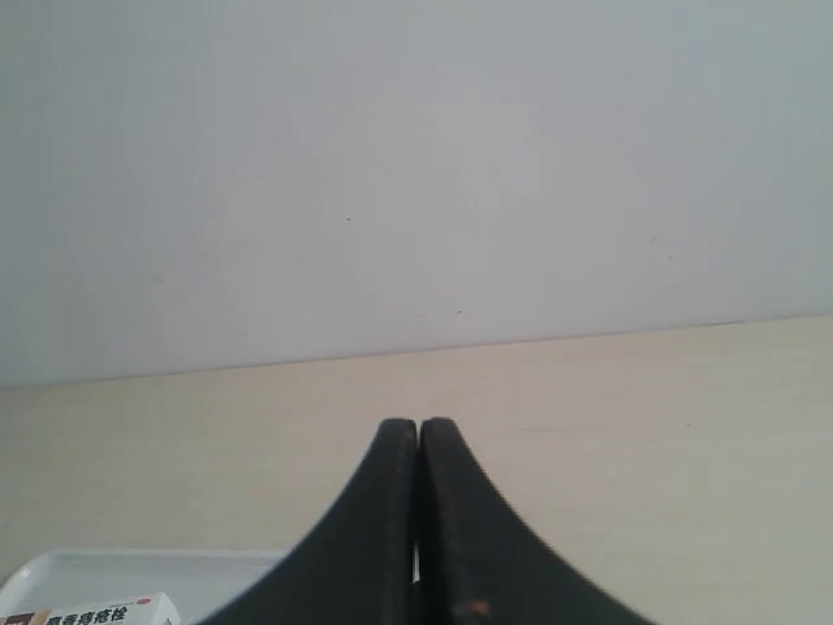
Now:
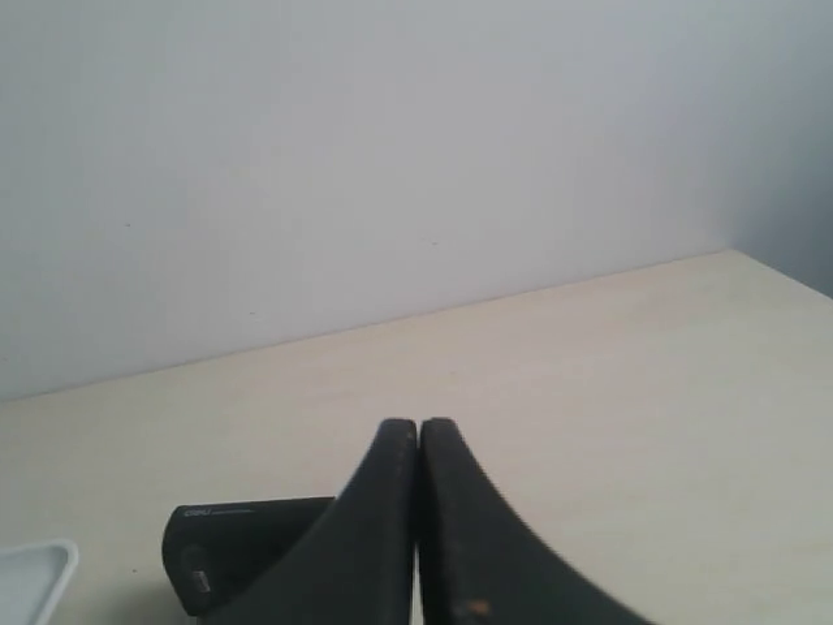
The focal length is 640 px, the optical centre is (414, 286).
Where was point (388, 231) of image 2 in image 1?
[620, 241]
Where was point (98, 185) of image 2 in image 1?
[328, 180]
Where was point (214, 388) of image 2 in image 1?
[423, 388]
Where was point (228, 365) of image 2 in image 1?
[436, 361]
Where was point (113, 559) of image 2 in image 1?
hidden
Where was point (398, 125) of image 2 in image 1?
[651, 127]
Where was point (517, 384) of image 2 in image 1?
[770, 455]
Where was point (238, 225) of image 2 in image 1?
[459, 226]
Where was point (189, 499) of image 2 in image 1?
hidden
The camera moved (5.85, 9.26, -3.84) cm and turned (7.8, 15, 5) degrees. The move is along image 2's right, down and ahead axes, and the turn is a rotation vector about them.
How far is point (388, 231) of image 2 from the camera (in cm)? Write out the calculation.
In image 1: (620, 241)
Lens distortion: small
With the camera's turn undone = (620, 241) rotated by (-7.8, -15, -5) degrees = (445, 319)
Parallax in y = 319 - 231 = 88 px
Pixels from centre = 319 - 286 = 33 px
Depth = (focal length * move down - pixels from centre * move ahead) / parallax = (640 * 9.26 - 33 * (-3.84)) / 88 = (5926.4 - (-126.72)) / 88 = 6053.12 / 88 = 68.8 cm
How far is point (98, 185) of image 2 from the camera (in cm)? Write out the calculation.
In image 1: (328, 180)
Lens distortion: small
With the camera's turn undone = (328, 180) rotated by (-7.8, -15, -5) degrees = (143, 280)
Parallax in y = 280 - 185 = 95 px
Pixels from centre = 280 - 286 = -6 px
Depth = (focal length * move down - pixels from centre * move ahead) / parallax = (640 * 9.26 - (-6) * (-3.84)) / 95 = (5926.4 - 23.04) / 95 = 5903.36 / 95 = 62.1 cm
